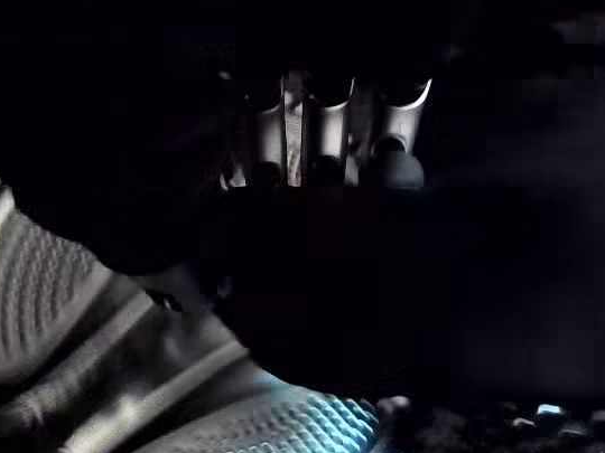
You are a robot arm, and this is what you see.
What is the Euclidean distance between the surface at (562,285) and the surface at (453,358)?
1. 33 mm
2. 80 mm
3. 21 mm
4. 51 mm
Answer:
1.
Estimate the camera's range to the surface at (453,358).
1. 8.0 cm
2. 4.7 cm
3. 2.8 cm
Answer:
1.
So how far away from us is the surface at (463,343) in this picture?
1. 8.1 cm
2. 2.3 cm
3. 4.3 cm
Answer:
1.
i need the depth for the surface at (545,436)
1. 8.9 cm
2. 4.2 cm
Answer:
1.
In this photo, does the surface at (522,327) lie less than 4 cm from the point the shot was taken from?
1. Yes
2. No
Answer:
2.
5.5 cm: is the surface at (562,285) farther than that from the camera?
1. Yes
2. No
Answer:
1.
